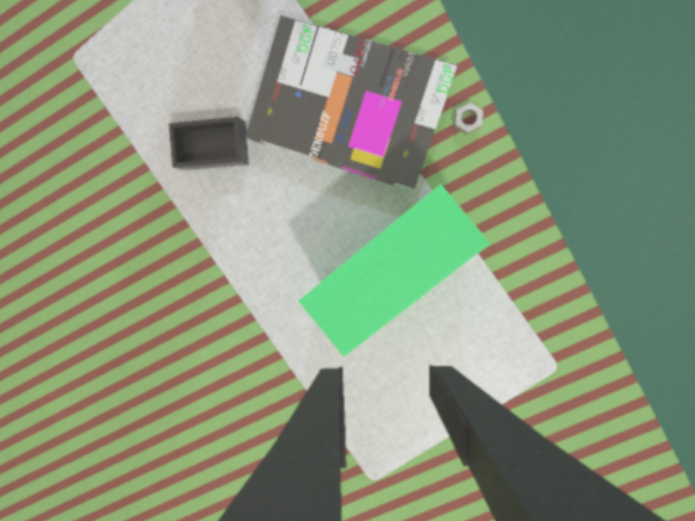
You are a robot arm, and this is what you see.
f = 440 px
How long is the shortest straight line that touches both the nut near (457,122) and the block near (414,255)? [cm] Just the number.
7
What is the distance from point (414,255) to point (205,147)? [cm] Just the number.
28
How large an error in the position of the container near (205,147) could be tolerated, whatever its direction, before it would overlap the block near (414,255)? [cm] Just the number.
15
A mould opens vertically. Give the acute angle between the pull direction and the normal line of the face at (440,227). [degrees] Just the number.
0
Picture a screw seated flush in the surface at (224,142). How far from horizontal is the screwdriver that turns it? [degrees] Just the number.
90
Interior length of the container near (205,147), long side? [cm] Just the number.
7
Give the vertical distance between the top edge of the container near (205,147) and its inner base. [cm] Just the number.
2
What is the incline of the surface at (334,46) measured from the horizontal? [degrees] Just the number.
0
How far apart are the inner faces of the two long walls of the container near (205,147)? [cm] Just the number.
4
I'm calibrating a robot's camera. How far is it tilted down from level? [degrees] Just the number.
82
